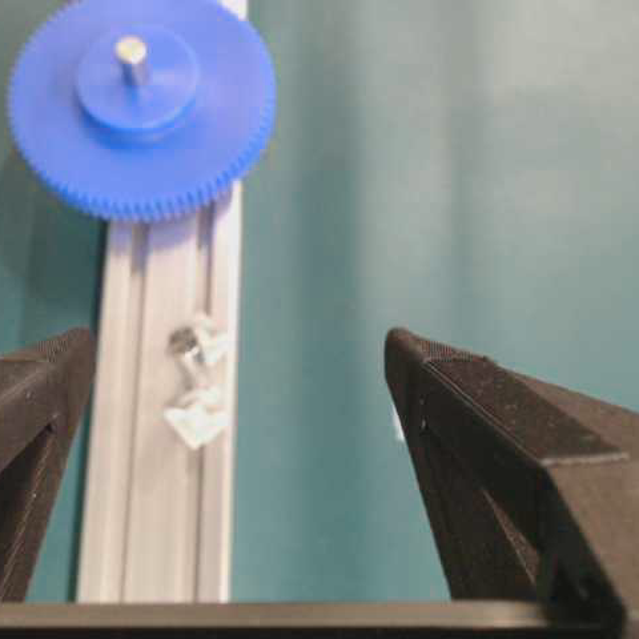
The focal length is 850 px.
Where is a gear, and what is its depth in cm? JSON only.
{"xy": [143, 99], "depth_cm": 37.0}
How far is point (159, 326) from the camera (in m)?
0.374
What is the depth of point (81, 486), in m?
0.373
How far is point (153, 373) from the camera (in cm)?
36.6
